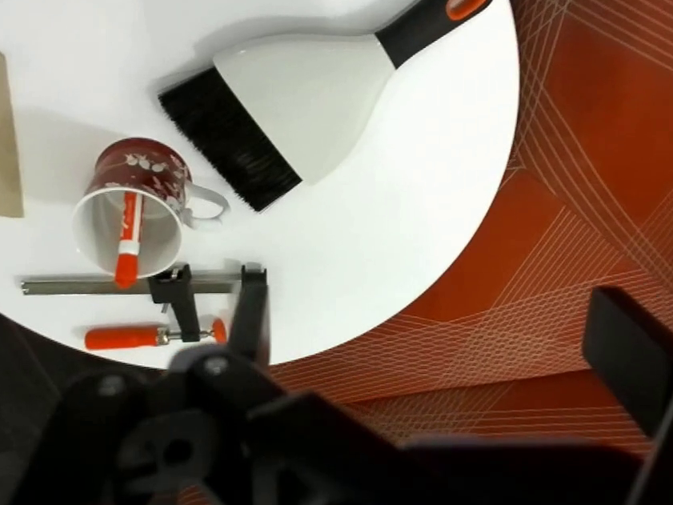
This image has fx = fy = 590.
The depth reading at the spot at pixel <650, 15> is 82.3 centimeters.
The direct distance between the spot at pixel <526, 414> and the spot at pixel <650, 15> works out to 74.8 centimeters.
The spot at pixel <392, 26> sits 48.0 centimeters from the camera.
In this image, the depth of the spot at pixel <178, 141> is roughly 53.8 centimeters.
